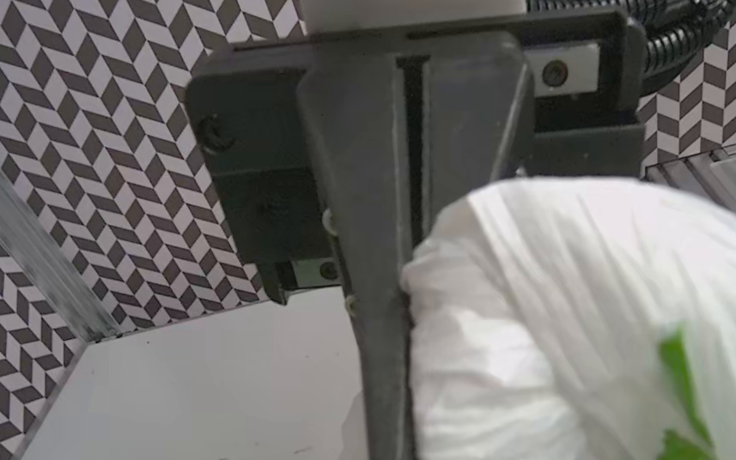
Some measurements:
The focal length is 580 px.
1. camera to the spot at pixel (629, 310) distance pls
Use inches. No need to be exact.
About 3 in
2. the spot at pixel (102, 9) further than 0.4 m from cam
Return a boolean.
True
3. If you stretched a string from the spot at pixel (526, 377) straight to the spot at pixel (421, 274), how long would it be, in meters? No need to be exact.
About 0.02 m
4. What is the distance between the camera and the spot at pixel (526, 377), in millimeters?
About 74 mm
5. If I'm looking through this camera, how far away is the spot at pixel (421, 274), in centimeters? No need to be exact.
About 8 cm
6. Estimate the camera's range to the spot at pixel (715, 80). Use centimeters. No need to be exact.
About 59 cm
